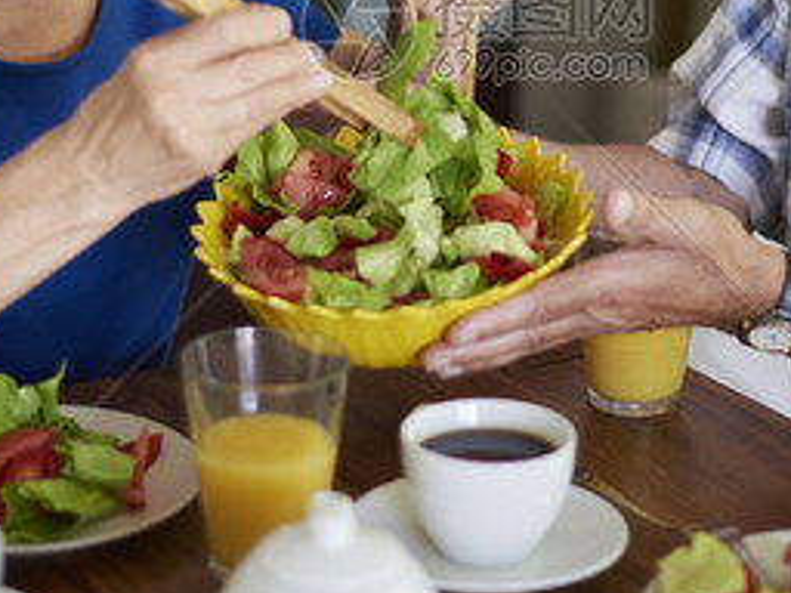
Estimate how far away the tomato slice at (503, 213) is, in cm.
131.2
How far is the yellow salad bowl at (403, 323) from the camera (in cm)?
122.6
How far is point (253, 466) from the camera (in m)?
1.137
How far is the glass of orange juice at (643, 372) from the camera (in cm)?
137.8
